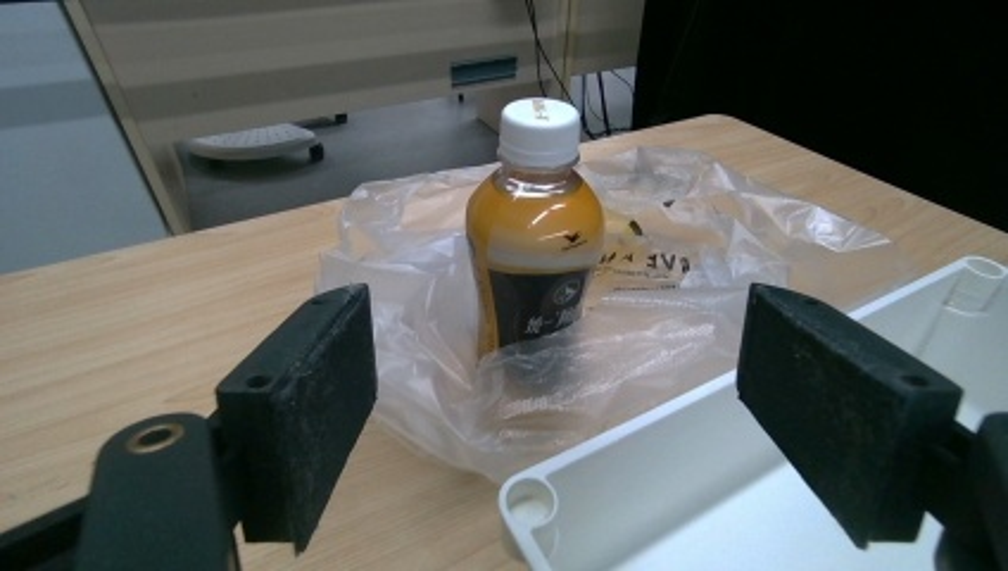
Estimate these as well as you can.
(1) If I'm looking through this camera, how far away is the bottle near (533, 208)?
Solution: 0.198 m
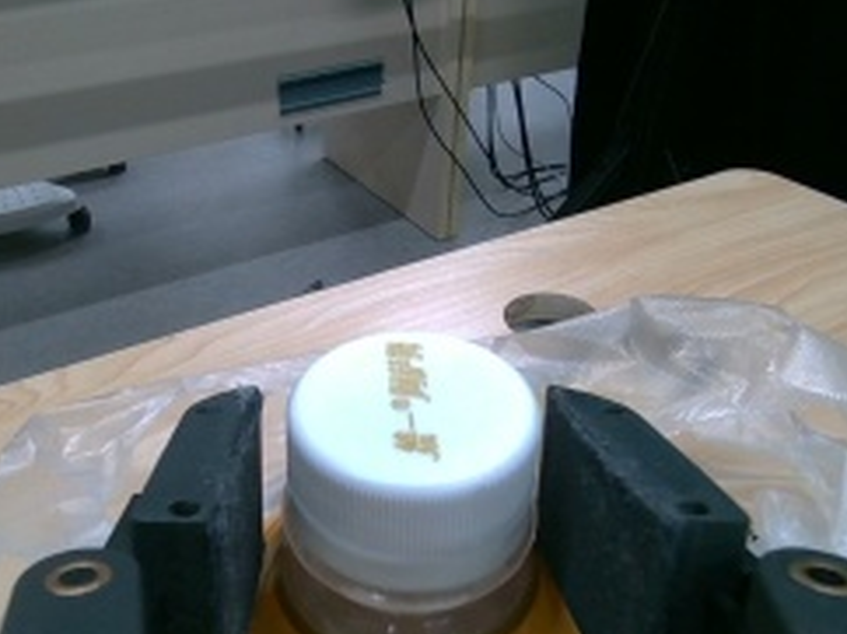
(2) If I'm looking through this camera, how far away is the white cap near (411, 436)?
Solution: 0.074 m
